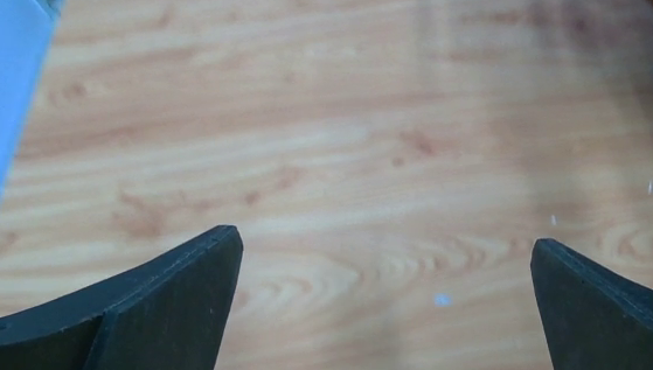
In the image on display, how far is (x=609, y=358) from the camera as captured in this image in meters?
0.090

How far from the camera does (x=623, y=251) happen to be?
268 mm

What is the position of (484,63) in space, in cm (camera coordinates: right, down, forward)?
(11.4, -8.8, 35.3)

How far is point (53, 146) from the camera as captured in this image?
1.270 ft

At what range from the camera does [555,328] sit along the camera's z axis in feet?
0.398

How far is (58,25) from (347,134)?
28.4 cm

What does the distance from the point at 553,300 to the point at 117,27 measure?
16.74 inches

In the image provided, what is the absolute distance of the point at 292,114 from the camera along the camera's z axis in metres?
0.362

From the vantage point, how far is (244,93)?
380mm

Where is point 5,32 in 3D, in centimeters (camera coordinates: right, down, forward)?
(-27.1, -13.0, 46.0)

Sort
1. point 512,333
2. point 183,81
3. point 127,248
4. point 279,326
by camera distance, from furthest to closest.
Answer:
point 183,81 → point 127,248 → point 279,326 → point 512,333

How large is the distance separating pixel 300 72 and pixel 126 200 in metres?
0.149

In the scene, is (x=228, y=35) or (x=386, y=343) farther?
(x=228, y=35)

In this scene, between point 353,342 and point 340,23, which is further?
point 340,23

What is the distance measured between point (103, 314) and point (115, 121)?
32.8cm

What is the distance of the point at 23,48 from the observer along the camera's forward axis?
473 millimetres

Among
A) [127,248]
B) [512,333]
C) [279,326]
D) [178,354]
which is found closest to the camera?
[178,354]

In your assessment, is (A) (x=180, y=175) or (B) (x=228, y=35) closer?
(A) (x=180, y=175)

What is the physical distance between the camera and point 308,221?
31.7 cm

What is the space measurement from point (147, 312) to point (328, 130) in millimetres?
259

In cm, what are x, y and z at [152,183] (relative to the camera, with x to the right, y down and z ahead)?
(-11.5, -0.1, 35.4)

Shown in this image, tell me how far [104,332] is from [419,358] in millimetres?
208

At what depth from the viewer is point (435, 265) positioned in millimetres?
287
